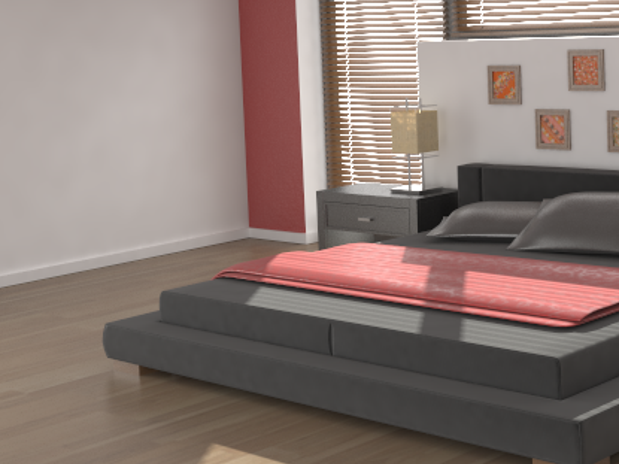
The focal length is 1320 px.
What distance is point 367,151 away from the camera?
7802 mm

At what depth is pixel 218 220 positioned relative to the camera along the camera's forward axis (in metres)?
8.16

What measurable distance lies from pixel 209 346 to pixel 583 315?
1355 mm

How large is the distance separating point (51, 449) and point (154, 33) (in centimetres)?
384

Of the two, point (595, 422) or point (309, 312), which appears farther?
point (309, 312)

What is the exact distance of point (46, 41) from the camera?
7.15m

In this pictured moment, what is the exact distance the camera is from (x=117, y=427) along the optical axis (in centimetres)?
452

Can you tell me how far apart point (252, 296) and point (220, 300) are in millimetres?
131

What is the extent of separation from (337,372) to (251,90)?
4033 mm

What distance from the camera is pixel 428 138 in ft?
22.5

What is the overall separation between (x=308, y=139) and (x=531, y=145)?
5.66ft

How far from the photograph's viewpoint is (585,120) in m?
6.42

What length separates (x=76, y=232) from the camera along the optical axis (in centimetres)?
740

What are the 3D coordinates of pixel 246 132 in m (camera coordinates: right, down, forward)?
(-0.39, -0.63, 8.25)

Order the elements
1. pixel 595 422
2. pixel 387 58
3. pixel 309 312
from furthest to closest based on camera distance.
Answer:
pixel 387 58, pixel 309 312, pixel 595 422

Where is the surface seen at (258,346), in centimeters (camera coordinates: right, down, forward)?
(-18, 41, 476)

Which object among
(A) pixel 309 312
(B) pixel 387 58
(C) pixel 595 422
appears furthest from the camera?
(B) pixel 387 58

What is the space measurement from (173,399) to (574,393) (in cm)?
152

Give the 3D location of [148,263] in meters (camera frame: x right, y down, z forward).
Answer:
(-0.92, 0.18, 7.59)

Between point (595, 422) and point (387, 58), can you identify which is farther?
point (387, 58)

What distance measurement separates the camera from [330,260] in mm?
5420

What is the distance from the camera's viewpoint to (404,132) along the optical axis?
6.83 metres

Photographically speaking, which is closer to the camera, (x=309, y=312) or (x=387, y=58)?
(x=309, y=312)
